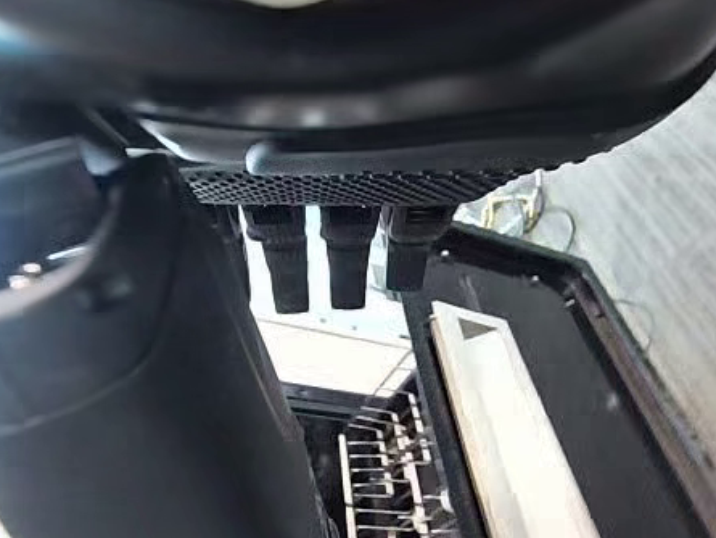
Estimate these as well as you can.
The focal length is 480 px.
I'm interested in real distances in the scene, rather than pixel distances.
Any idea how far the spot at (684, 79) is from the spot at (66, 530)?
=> About 3.8 inches.
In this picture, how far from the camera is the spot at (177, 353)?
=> About 2.4 inches.
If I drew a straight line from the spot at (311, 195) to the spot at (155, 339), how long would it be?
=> About 1.7 inches.
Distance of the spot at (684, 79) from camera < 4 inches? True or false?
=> True.
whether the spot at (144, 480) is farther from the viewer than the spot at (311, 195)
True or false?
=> False.
